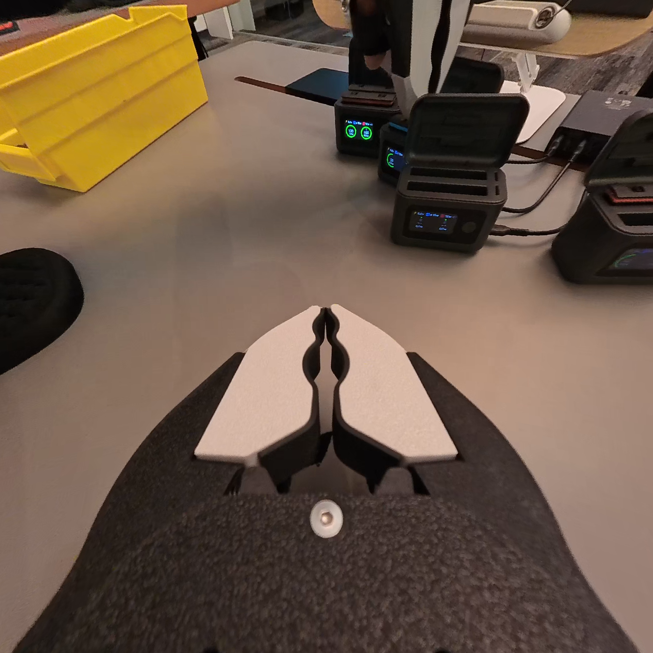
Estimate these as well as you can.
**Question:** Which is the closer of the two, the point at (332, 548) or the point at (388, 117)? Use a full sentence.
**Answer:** Comparing how far the point at (332, 548) and the point at (388, 117) are from the camera, the nearer is the point at (332, 548).

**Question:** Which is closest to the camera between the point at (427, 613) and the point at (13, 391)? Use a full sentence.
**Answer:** In the comparison between the point at (427, 613) and the point at (13, 391), the closer to the camera is the point at (427, 613).

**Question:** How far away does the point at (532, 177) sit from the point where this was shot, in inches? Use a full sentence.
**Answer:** By my estimate, the point at (532, 177) is 10.9 in from the camera.

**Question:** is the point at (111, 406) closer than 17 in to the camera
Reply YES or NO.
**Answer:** YES

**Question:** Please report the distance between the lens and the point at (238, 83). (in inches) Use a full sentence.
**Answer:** By my estimate, the point at (238, 83) is 19.2 in from the camera.

